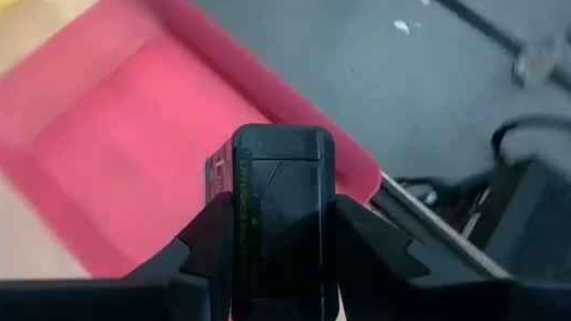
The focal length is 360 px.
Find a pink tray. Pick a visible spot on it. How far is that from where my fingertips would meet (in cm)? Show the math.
Where the fingertips would meet: pixel (286, 207), depth ≈ 10.9 cm
Pink tray: pixel (100, 123), depth ≈ 31.6 cm
Ahead = object depth − fingertip depth = 31.6 − 10.9 = 20.7 cm
Right of the fingertips ≈ -14.6 cm
Down from the fingertips ≈ -4.0 cm
Straight-line distance = √(ahead² + right² + down²) = √(20.7² + (-14.6)² + (-4.0)²) = 25.6 cm
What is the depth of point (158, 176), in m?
0.30
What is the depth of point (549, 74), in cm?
129.3
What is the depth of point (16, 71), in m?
0.26
